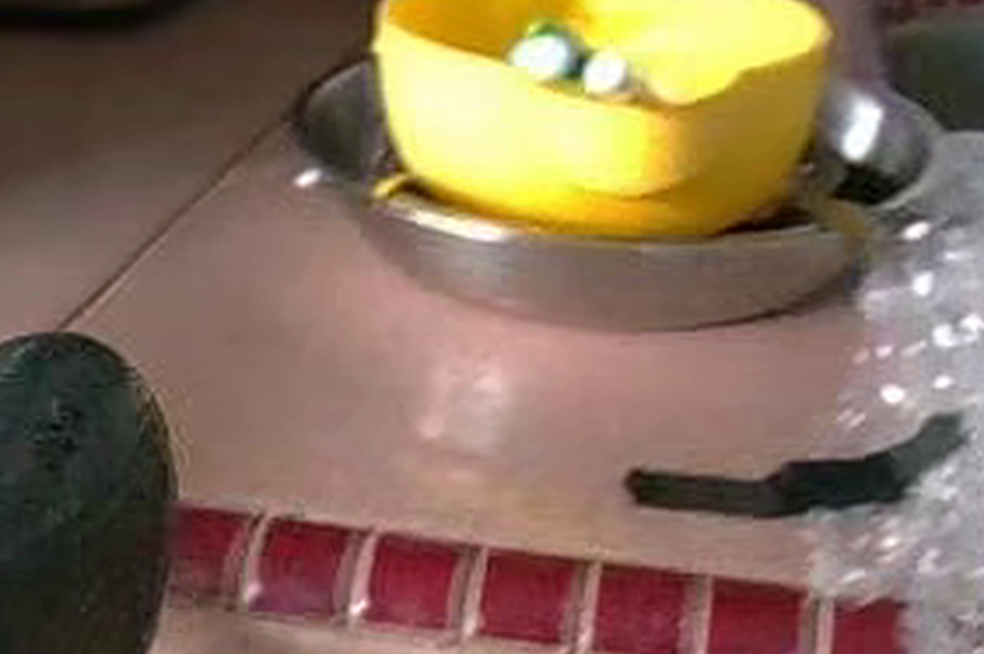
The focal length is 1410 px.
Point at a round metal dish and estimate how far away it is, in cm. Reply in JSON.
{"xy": [873, 152], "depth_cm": 36.0}
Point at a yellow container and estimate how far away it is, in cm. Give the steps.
Location: (516, 159)
Edge pixels: (376, 52), (814, 125)
Apparent size = sqrt((814 - 376)**2 + (125 - 52)**2) = 444 px
Real size ~ 10.1 cm
Depth = focal length * real size / apparent size = 1410 * 10.1 / 444 = 32.1 cm
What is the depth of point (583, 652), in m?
0.235
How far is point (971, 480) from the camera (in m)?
0.240
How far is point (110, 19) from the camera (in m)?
0.512
